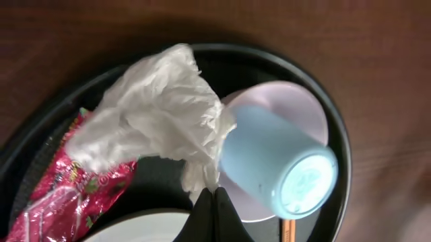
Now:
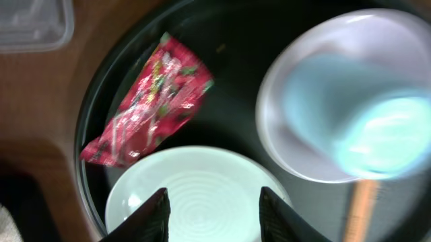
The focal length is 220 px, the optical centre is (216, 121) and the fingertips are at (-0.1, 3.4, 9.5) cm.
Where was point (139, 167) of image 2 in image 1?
out of view
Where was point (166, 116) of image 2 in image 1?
[97, 191]
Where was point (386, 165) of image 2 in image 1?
[305, 206]
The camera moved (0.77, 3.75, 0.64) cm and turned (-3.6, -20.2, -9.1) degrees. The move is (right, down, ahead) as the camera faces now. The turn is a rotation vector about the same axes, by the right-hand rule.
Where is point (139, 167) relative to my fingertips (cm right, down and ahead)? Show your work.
Same point in image 1: out of view, so can't triangulate
Depth ≈ 20.6 cm
Right of the camera = (x − centre x) × depth / focal length = (139 − 216) × 20.6 / 220 = -7.2 cm
Down from the camera = (y − centre y) × depth / focal length = (167 − 121) × 20.6 / 220 = 4.3 cm
Offset = (right, down, depth) − fingertips = (-7.2, 4.3, 20.6) − (-0.1, 3.4, 9.5) = (-7.1, 0.9, 11.1) cm
Would closing now pinch that exact spot? no
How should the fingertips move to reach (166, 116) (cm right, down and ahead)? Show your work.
Same point in image 1: (97, 191)
Lens distortion: small
Corrected for the turn = (97, 191) rotated by (3.6, 20.2, 9.1) degrees = (178, 157)
Disparity in y = 157 − 116 = 41 px
Pixels from centre = 157 − 121 = 36 px
Depth = (focal length × move down − pixels from centre × move ahead) / disparity = (220 × 3.75 − 36 × 0.64) / 41 = (825 − 23.04) / 41 = 801.96 / 41 = 19.6 cm
Right of the camera = (x − centre x) × depth / focal length = (166 − 216) × 19.6 / 220 = -4.5 cm
Down from the camera = (y − centre y) × depth / focal length = (116 − 121) × 19.6 / 220 = -0.4 cm
Offset = (right, down, depth) − fingertips = (-4.5, -0.4, 19.6) − (-0.1, 3.4, 9.5) = (-4.4, -3.8, 10.1) cm
Would closing now pinch that exact spot? no
